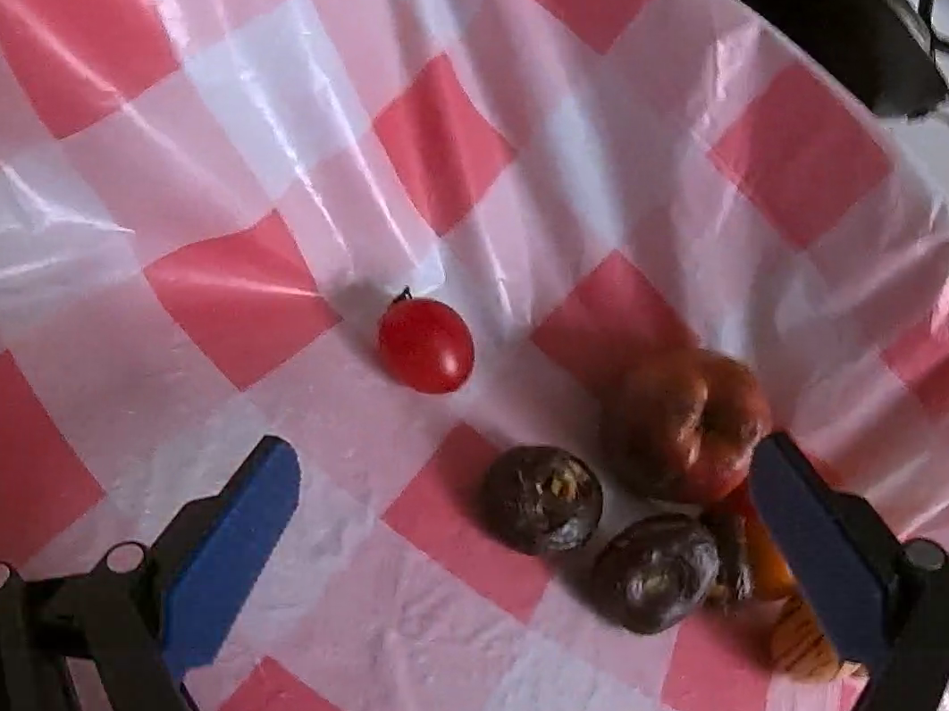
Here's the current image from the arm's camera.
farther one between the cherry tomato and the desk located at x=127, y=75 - the cherry tomato
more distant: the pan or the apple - the pan
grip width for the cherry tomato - 3.7 centimetres
